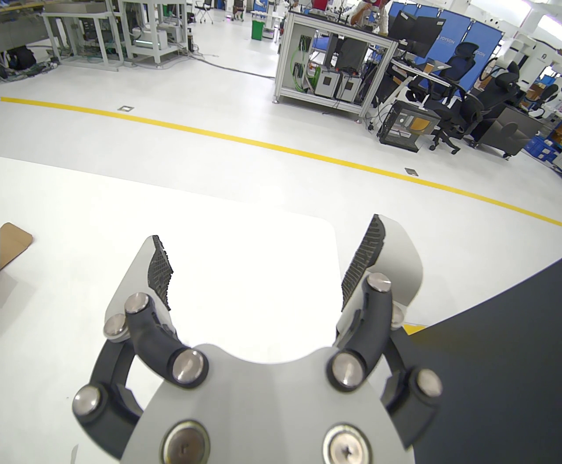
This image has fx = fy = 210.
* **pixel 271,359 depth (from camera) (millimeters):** 263
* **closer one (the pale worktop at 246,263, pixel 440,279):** pale worktop at 246,263
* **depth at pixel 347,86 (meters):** 2.445
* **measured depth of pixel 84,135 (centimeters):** 168.8
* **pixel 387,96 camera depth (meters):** 2.415
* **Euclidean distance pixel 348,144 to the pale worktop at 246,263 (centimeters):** 225.6
